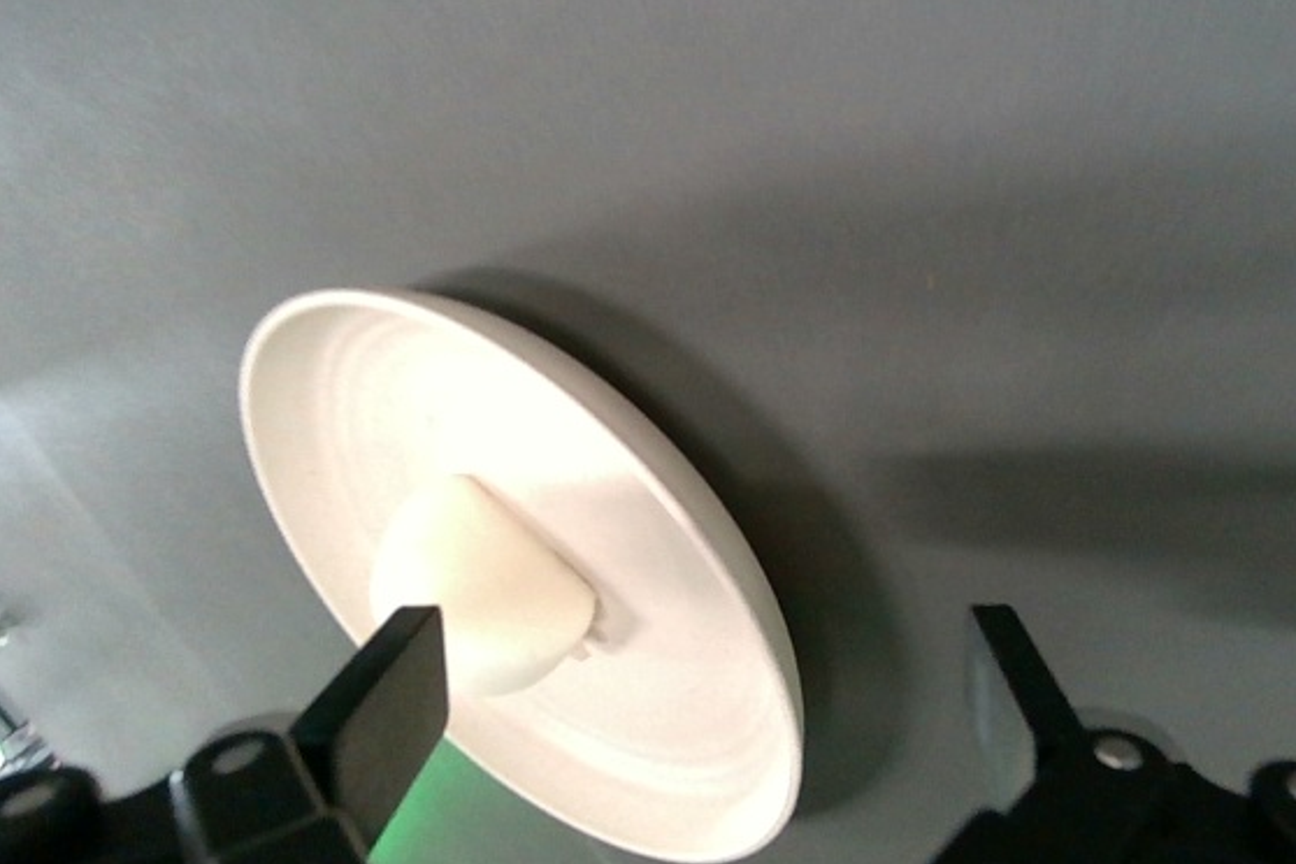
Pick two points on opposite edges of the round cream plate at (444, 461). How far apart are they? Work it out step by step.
Real size ≈ 18.5 cm
Edge pixels: (286, 305), (782, 823)
Size in pixels = √((782 - 286)² + (823 - 305)²) = 717 px
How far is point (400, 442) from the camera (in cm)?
27.4
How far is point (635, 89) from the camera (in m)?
0.18
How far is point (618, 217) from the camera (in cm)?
19.5
